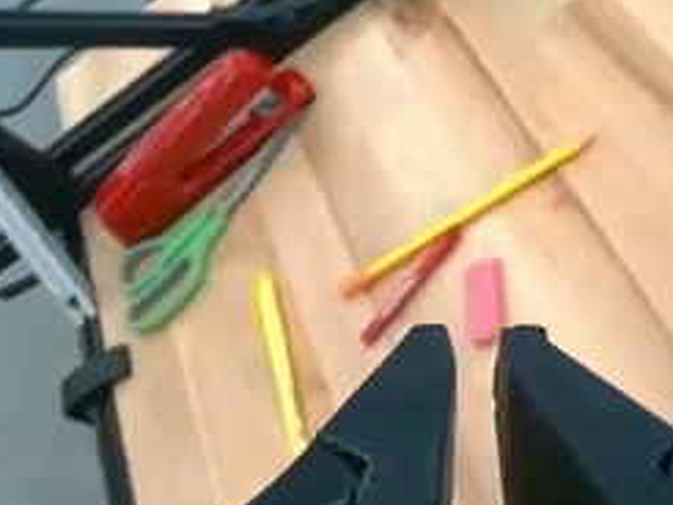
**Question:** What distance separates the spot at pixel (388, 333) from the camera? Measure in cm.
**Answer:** 53.3 centimetres

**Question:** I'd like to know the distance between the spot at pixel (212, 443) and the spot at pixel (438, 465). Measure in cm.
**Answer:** 51.2 centimetres

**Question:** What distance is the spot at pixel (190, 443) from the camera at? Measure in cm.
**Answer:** 57.6 centimetres

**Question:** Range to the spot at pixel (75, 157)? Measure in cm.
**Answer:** 75.9 centimetres

